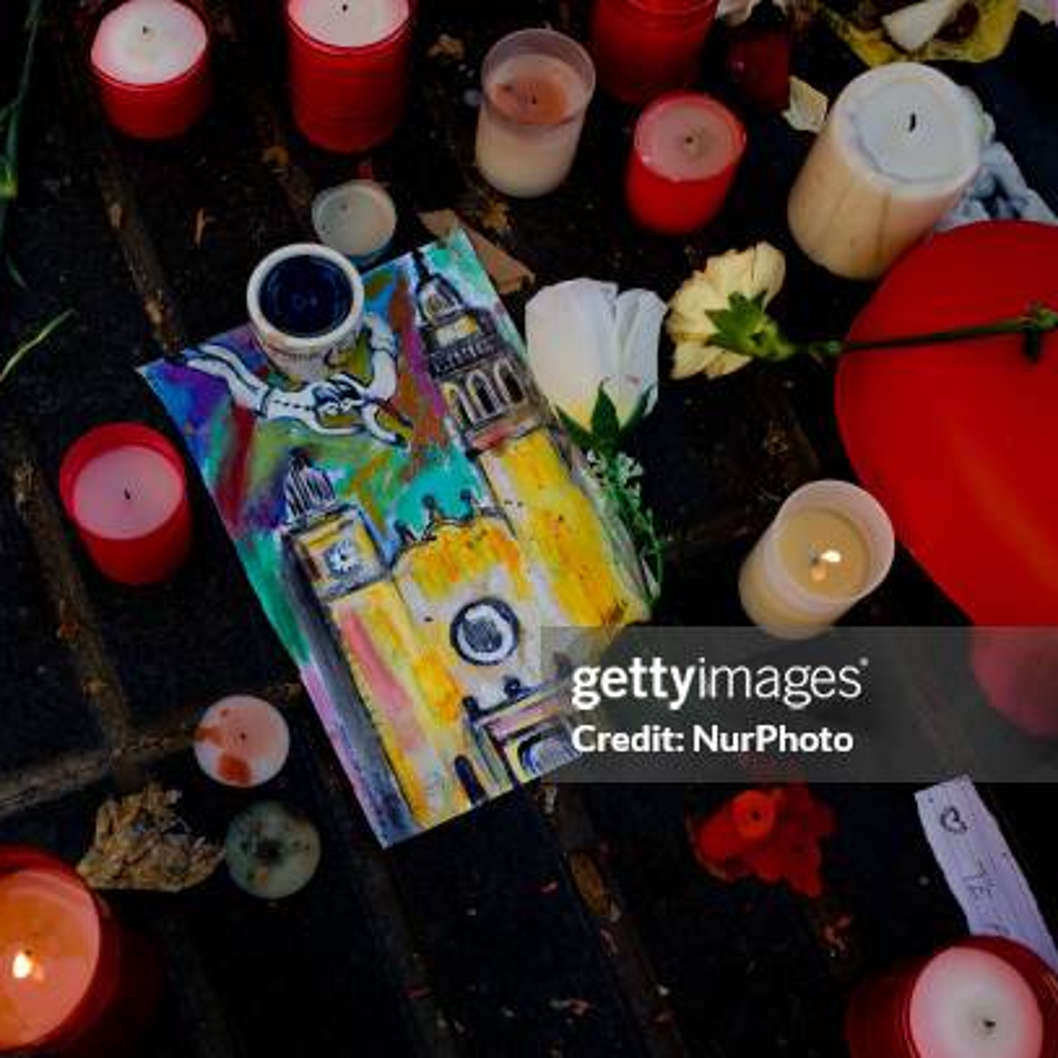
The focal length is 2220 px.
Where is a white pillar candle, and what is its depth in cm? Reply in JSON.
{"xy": [885, 167], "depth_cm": 85.4}
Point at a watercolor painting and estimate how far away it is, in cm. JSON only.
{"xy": [414, 536], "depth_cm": 86.5}
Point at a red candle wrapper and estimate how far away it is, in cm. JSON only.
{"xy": [141, 547], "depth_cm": 82.6}
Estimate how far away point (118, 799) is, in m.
0.836
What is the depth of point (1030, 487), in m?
0.801
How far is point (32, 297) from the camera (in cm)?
89.6
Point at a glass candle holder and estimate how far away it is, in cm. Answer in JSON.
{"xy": [531, 110], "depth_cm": 88.0}
